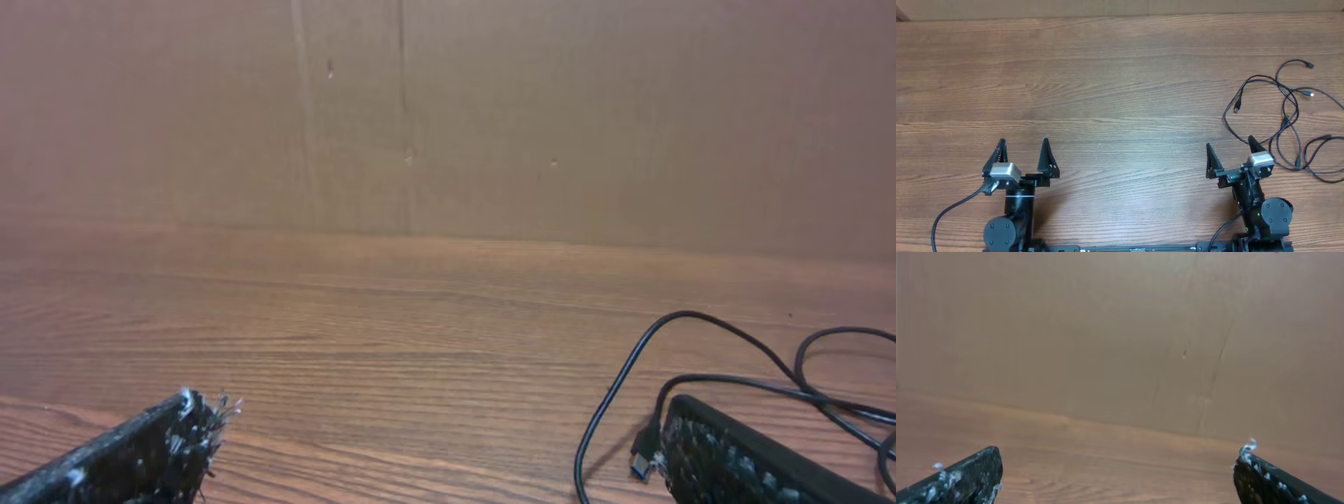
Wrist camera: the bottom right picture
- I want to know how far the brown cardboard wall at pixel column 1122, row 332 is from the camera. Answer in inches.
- 23.6 in
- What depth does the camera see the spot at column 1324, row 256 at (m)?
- 0.574 m
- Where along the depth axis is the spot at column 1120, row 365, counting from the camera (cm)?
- 62.3 cm
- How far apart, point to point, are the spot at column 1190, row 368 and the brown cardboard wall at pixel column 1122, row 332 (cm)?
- 20.7 cm
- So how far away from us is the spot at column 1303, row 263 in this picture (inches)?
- 22.7 in
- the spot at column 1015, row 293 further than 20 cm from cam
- yes
